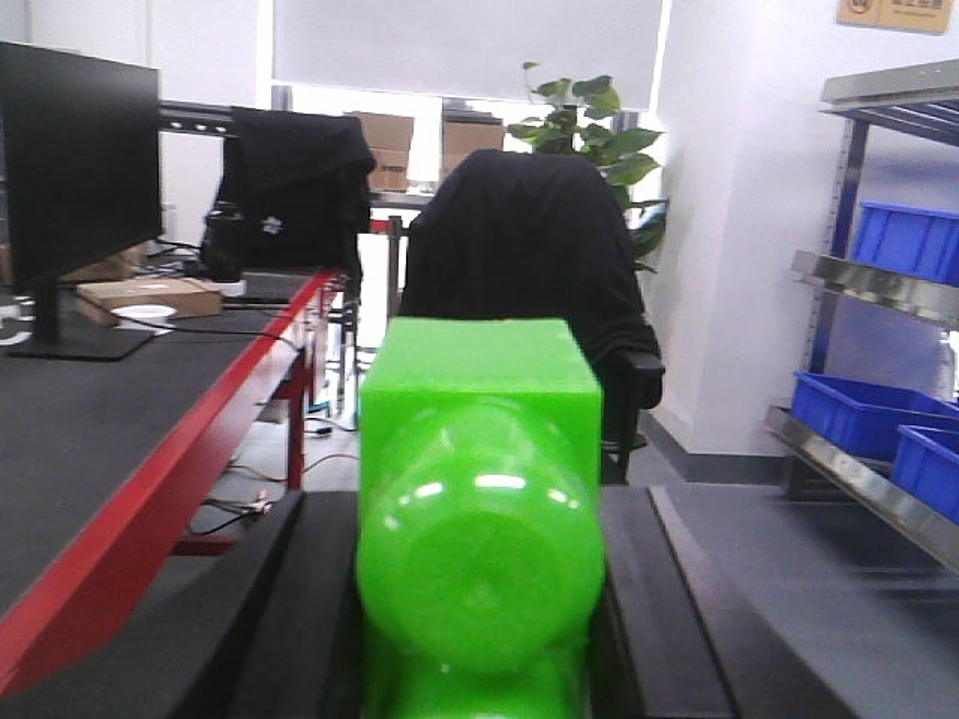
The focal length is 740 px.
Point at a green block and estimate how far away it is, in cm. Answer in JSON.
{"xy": [480, 390], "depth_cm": 9.4}
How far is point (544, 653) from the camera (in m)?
0.085
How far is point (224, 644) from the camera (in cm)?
7.6
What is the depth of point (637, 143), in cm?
286.9
